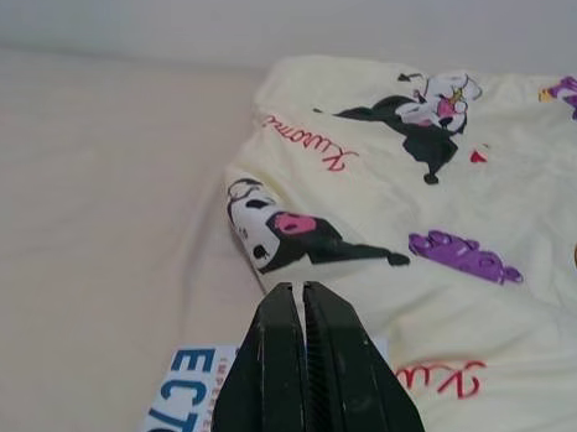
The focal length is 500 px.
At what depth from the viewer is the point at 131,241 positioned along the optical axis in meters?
0.574

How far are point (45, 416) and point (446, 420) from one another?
32.3 cm

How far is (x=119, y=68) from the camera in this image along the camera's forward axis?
3.001 feet

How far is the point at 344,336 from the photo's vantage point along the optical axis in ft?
0.279

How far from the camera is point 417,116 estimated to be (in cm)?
70.6

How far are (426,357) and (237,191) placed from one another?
27.8 cm

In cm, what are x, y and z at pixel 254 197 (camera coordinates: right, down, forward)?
(-3.7, -2.0, 53.6)

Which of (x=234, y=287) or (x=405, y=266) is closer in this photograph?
(x=405, y=266)

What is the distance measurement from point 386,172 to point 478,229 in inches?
4.90

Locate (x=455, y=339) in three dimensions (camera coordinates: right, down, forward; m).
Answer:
(0.127, 0.095, 0.391)

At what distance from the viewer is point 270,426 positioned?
2.69 inches

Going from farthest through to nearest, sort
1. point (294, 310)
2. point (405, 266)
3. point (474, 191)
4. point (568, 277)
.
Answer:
point (474, 191) > point (568, 277) > point (405, 266) > point (294, 310)

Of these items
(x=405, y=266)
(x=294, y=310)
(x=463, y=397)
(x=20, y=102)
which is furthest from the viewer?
(x=20, y=102)

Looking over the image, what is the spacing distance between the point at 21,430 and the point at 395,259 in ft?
1.133

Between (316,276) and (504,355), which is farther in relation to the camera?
(316,276)

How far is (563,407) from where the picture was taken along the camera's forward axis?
34.7cm

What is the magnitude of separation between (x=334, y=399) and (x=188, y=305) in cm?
45.0

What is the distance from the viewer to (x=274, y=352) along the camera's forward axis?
0.265 feet

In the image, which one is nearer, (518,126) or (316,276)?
(316,276)

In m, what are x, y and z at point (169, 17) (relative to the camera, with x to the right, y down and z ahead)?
(-0.214, -0.354, 0.897)

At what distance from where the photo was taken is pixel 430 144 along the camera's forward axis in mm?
666

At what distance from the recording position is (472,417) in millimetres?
351

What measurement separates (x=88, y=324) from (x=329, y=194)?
0.965 ft
